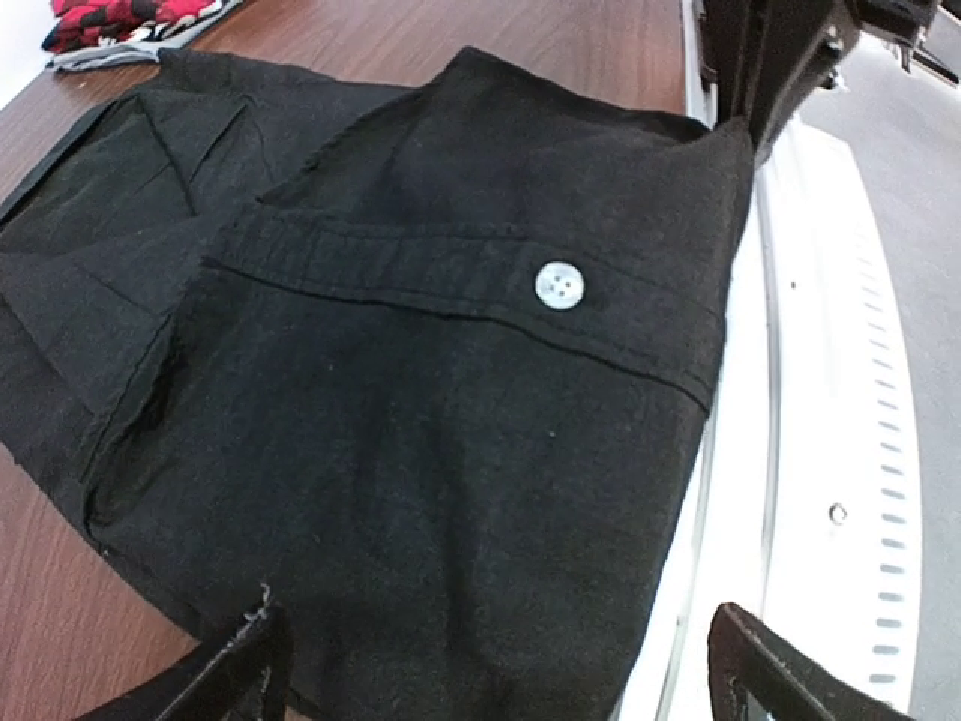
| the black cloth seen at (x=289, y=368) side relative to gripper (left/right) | left |
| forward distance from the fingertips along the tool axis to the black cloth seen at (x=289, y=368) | 0.093m |
